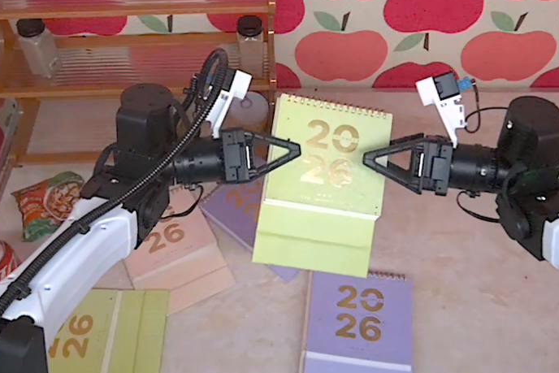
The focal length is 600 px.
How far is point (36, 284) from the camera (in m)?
0.50
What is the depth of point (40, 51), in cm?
99.5
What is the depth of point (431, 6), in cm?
112.2
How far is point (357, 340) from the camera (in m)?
0.85
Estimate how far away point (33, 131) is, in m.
1.18
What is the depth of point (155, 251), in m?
0.99
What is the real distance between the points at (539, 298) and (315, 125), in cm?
49.5
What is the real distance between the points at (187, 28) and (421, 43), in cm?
46.4
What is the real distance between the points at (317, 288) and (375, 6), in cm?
54.1
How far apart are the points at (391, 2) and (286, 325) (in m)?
0.62
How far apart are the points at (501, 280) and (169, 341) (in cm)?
53.9
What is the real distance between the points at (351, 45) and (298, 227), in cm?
55.4
